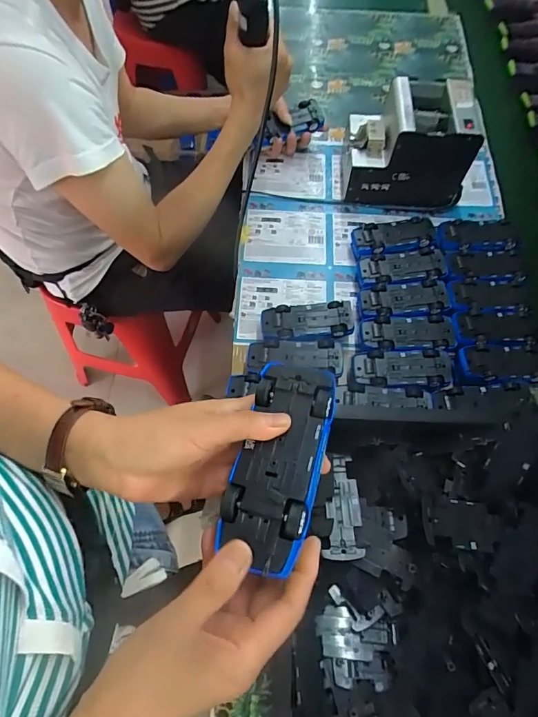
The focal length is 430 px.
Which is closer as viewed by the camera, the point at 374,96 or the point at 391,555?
the point at 391,555

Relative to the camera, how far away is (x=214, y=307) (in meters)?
0.957

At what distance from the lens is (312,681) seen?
17.65 inches

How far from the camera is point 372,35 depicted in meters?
1.144

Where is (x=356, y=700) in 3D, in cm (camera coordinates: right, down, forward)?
(8.9, 35.0, 44.1)

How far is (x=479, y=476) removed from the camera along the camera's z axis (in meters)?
0.495

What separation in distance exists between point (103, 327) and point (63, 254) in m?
0.180

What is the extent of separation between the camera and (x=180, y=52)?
1.453 m

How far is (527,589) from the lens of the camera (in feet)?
1.441

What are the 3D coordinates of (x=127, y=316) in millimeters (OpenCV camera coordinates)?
(-308, -91, 937)

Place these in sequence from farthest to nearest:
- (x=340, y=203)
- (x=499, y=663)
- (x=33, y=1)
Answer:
(x=340, y=203)
(x=33, y=1)
(x=499, y=663)

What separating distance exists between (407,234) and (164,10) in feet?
3.970

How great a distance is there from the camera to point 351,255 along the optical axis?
72.1 cm

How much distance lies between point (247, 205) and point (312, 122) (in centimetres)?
20.4

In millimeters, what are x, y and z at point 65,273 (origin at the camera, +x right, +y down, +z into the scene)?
(-373, -156, 788)

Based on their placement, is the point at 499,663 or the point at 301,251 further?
the point at 301,251

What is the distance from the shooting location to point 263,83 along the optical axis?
622 mm

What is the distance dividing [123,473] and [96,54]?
0.612 m

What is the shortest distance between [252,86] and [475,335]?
0.487 m

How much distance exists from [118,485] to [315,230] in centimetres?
58.3

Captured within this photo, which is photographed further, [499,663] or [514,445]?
[514,445]

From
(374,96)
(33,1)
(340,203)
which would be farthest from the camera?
(374,96)

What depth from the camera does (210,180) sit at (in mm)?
703
